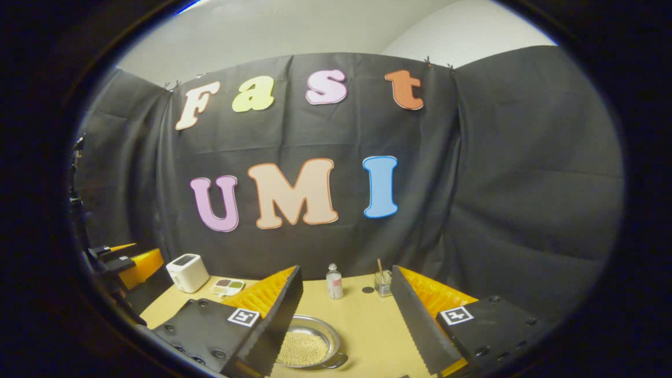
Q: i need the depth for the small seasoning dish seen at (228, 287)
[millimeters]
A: Maybe 681 mm.
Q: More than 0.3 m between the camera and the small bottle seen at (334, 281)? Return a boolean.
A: true
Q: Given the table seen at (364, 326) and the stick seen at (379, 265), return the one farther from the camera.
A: The stick, it's more distant.
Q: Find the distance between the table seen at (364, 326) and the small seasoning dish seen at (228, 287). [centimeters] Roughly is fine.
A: roughly 67 cm
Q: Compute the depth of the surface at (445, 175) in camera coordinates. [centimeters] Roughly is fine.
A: The camera is 83 cm from the surface at (445, 175).
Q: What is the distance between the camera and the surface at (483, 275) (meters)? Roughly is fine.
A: Somewhere near 0.55 m.
